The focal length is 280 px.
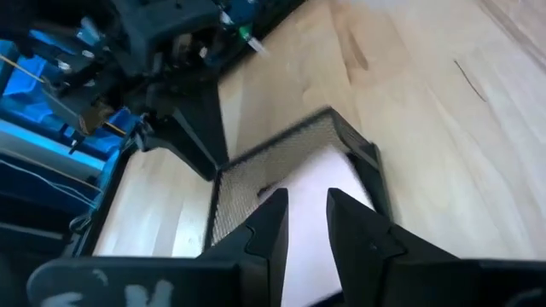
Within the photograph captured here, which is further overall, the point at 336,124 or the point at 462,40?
the point at 462,40

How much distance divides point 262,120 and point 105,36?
0.158 metres

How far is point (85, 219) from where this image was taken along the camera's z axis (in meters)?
0.540

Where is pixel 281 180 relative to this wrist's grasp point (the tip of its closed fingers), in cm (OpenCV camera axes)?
(-0.6, -0.3, 7.0)

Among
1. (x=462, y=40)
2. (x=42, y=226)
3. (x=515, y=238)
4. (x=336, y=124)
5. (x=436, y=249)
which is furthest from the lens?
(x=42, y=226)

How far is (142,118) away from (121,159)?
0.414 m

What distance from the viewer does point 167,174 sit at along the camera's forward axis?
41.9cm

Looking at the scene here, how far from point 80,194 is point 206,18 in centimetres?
511.7

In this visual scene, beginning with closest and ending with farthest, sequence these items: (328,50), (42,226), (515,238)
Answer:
(515,238), (328,50), (42,226)

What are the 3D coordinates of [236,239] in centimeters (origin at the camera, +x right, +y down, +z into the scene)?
(-0.9, 2.0, 6.7)

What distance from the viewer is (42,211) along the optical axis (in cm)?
384.8

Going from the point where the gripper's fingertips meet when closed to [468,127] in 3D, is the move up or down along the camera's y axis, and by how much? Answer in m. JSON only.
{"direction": "up", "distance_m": 0.035}

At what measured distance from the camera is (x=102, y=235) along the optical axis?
1.611ft

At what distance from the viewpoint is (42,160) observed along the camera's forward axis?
4111 mm

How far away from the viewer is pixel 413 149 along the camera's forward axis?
6.47 inches

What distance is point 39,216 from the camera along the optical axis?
3.809m

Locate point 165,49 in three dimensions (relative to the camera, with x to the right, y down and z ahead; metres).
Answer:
(-0.076, -0.073, 0.188)

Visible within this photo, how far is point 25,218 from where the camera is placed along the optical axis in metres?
3.691

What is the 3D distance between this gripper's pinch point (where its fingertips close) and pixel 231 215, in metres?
0.087

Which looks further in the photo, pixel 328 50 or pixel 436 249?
pixel 328 50

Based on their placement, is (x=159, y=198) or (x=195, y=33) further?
(x=159, y=198)

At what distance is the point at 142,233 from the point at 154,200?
48 mm

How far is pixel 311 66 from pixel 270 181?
15.5 centimetres

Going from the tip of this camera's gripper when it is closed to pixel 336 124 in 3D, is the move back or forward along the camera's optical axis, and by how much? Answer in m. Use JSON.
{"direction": "forward", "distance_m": 0.043}

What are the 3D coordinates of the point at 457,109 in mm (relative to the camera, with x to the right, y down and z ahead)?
(104, -27, 157)

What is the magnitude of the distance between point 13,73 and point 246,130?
15.992ft

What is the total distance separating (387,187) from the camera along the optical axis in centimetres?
16.4
